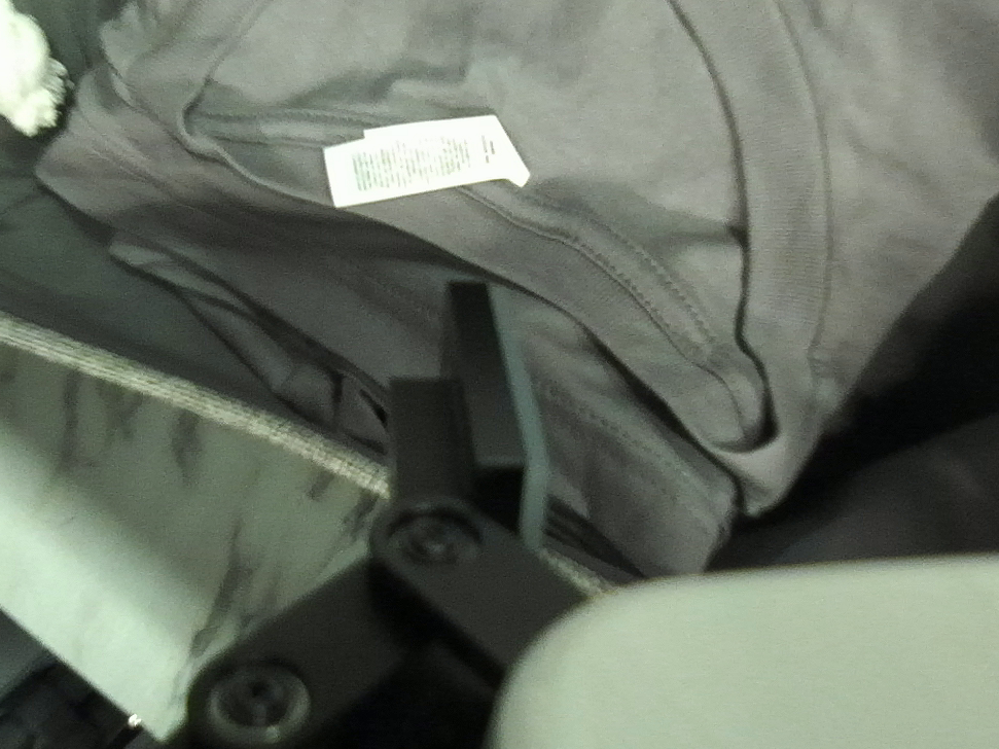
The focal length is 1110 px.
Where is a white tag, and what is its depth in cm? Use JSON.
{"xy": [412, 157], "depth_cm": 28.4}
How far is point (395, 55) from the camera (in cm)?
29.0
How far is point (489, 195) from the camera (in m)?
0.288
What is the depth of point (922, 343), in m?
0.271
